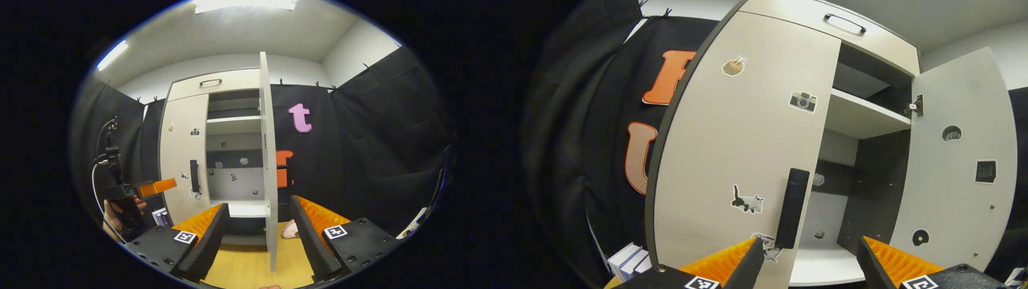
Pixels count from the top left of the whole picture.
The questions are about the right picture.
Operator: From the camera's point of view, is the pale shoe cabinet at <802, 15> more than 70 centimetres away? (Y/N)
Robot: N.
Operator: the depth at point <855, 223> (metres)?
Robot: 0.526 metres.
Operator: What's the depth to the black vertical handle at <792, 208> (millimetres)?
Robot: 264 millimetres.
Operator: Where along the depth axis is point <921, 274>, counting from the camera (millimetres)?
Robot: 57 millimetres.
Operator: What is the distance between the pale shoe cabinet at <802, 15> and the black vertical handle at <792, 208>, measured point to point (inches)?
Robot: 18.0 inches.
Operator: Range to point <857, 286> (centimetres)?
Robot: 36.0 centimetres.
